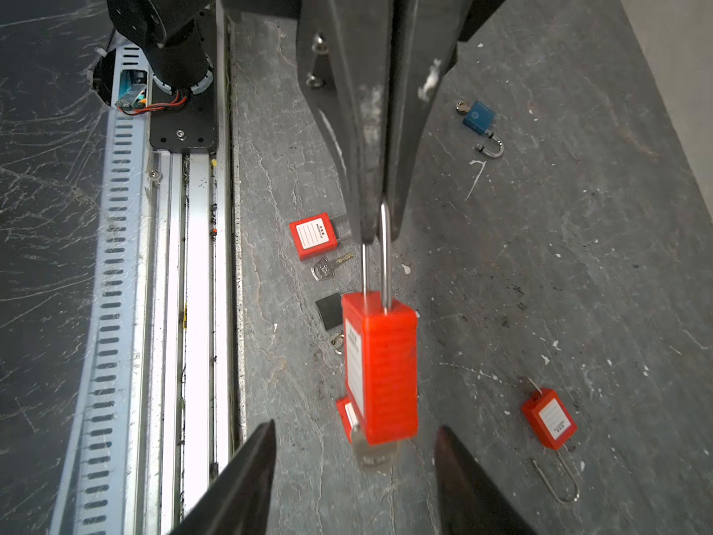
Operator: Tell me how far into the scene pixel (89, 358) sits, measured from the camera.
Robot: 0.285 m
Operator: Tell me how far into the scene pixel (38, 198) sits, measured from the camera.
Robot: 0.312 m
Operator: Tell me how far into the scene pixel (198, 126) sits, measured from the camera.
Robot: 0.357 m
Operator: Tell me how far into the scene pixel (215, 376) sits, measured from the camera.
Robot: 0.306 m
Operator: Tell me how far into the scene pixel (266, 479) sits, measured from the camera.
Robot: 0.084 m
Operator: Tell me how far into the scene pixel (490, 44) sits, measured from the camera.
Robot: 0.487 m
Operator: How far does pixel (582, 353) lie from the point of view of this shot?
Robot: 0.378 m
